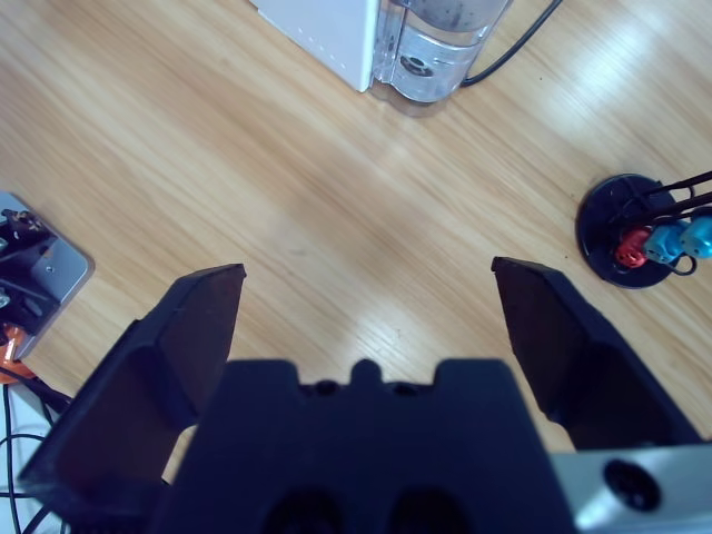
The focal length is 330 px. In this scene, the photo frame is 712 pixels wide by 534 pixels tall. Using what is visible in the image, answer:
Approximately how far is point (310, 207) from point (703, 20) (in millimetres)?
484

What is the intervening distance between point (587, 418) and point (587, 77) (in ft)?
1.257

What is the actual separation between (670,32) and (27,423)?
73.8 centimetres

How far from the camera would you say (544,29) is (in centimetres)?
32.4

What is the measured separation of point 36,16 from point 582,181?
55.2 centimetres

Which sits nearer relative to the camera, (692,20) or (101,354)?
(101,354)

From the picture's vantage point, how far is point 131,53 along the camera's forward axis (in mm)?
296

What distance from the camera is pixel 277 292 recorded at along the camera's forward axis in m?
0.297

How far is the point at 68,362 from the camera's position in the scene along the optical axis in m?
0.282

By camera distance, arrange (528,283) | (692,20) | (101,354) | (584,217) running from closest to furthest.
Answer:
(528,283) → (101,354) → (584,217) → (692,20)

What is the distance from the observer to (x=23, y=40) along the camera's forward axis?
0.950ft

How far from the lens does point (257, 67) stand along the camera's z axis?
0.304m

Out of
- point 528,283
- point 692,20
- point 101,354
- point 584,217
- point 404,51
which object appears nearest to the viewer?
point 528,283

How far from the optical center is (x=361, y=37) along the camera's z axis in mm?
240

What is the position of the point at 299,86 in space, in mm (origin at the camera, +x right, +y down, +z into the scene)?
(-61, -182, 306)

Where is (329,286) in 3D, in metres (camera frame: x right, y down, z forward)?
(-0.032, 0.004, 0.300)

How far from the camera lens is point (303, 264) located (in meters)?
0.300

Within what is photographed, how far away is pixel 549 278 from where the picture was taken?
9.0cm

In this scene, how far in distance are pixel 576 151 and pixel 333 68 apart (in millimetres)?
246

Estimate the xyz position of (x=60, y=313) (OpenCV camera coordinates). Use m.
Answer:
(-0.266, 0.027, 0.283)

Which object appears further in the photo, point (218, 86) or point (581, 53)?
point (581, 53)

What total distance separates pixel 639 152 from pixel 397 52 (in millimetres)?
266

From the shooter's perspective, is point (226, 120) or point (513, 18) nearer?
point (226, 120)
